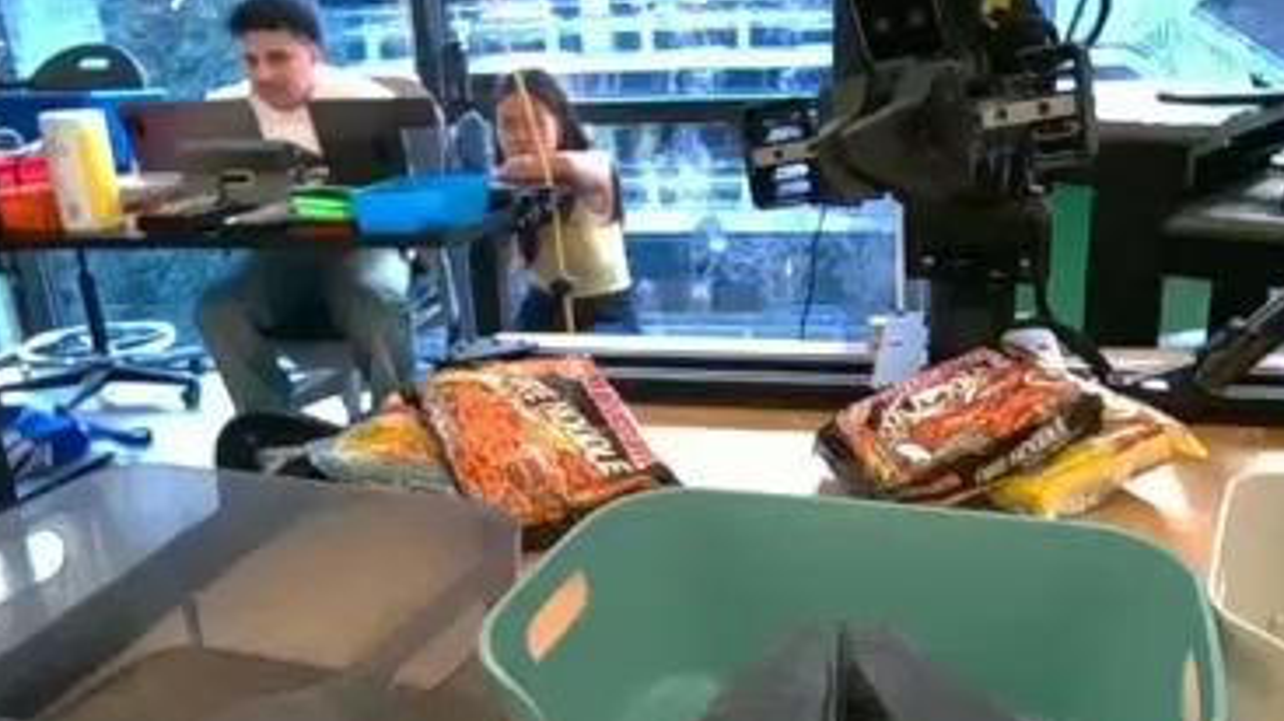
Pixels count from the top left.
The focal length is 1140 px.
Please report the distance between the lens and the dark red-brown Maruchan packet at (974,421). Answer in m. 0.581 m.
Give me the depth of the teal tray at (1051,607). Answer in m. 0.403 m.
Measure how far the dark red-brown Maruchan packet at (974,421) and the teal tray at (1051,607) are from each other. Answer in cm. 19.3 cm.
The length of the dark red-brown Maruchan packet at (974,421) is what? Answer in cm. 13.2 cm.
